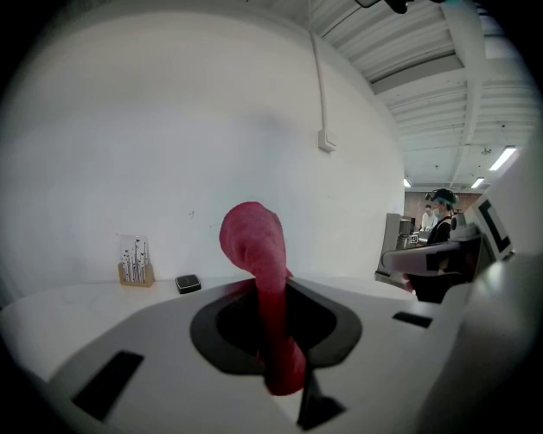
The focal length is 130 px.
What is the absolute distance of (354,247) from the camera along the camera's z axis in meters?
0.73

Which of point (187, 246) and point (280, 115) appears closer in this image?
point (187, 246)

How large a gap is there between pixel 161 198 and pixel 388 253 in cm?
152.5

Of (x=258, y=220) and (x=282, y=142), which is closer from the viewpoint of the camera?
(x=258, y=220)

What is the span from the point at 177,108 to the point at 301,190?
516 millimetres

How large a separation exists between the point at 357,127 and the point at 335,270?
35.80 inches

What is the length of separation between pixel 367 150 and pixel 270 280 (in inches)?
41.30

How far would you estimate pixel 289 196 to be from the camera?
0.48m

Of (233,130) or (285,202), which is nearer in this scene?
(233,130)

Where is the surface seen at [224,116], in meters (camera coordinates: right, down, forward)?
(-0.151, -0.325, 0.344)

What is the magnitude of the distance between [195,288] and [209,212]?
0.727 ft

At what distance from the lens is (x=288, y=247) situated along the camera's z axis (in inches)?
19.59

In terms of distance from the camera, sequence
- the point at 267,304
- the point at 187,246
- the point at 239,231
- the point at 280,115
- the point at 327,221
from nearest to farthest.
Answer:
1. the point at 267,304
2. the point at 239,231
3. the point at 187,246
4. the point at 280,115
5. the point at 327,221

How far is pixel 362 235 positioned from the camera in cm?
76.4

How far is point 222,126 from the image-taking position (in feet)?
1.14

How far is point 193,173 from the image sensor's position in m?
0.33

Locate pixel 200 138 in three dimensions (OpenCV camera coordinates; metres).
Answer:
(-0.212, -0.234, 0.325)

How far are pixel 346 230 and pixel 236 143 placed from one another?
674 mm

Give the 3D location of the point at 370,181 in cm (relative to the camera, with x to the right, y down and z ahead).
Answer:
(68.4, -24.2, 76.3)

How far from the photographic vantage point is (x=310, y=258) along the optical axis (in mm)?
559

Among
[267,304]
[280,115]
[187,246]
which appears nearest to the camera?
[267,304]

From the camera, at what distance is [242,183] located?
0.40 metres

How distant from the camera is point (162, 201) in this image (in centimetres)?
30.0
